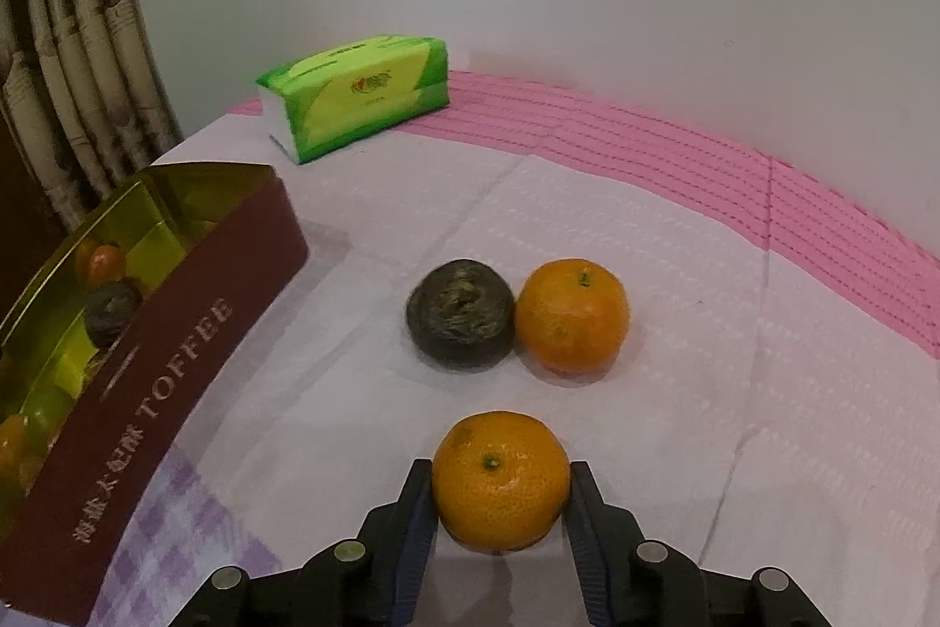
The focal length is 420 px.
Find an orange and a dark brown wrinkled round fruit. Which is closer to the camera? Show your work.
Orange: pixel (498, 465), depth ≈ 9.9 cm
Dark brown wrinkled round fruit: pixel (460, 315), depth ≈ 14.0 cm
Compare the depths: 9.9 < 14.0
Closer to the camera: orange
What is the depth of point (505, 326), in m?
0.14
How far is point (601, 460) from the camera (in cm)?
13.2
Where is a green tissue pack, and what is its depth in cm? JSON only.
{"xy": [327, 99], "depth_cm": 22.7}
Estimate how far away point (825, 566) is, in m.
0.10
